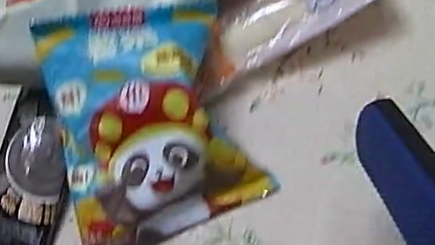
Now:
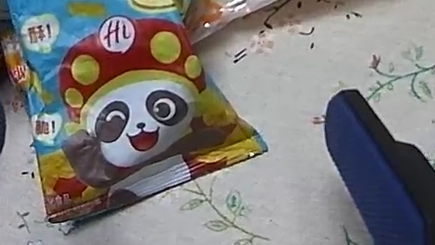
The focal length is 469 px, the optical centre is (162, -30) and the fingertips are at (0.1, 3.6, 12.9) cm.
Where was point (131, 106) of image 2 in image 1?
[151, 157]
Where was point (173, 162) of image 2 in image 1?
[193, 203]
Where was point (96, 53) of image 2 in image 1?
[118, 112]
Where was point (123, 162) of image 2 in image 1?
[146, 205]
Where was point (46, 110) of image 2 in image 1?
[80, 163]
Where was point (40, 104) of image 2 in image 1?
[74, 158]
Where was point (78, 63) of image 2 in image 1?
[103, 122]
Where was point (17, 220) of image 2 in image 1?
out of view
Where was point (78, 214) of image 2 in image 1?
out of view
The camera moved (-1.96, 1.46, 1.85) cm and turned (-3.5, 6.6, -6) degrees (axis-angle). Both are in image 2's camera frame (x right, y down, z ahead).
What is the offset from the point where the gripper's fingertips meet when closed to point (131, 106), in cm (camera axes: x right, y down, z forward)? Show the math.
In image 1: (151, 157)
Lens distortion: large, but it has little effect on this depth
Corrected for the turn = (151, 157) rotated by (3.5, -6.6, 6) degrees = (80, 122)
Disparity in x = 80 - 131 = -51 px
Pixels from centre = 80 - 162 = -82 px
Depth = (focal length * move right - pixels from centre * move ahead) / disparity = (469 * (-1.96) - (-82) * 1.85) / (-51) = (-919.24 - (-151.7)) / (-51) = -767.54 / (-51) = 15.0 cm
Right of the camera ≈ -1.0 cm
Down from the camera ≈ 4.5 cm
From the fingertips = (right, down, depth) - fingertips = (-1.0, 4.5, 15.0) - (0.1, 3.6, 12.9) = (-1.1, 0.9, 2.1) cm
Between the fingers? no
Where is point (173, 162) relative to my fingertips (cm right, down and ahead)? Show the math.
In image 1: (193, 203)
Lens distortion: large, but it has little effect on this depth
Corrected for the turn = (193, 203) rotated by (3.5, -6.6, 6) degrees = (116, 168)
Disparity in x = 116 - 173 = -57 px
Pixels from centre = 116 - 162 = -46 px
Depth = (focal length * move right - pixels from centre * move ahead) / disparity = (469 * (-1.96) - (-46) * 1.85) / (-57) = (-919.24 - (-85.1)) / (-57) = -834.14 / (-57) = 14.6 cm
Right of the camera ≈ 0.4 cm
Down from the camera ≈ 6.4 cm
From the fingertips = (right, down, depth) - fingertips = (0.4, 6.4, 14.6) - (0.1, 3.6, 12.9) = (0.3, 2.8, 1.7) cm
Between the fingers? no
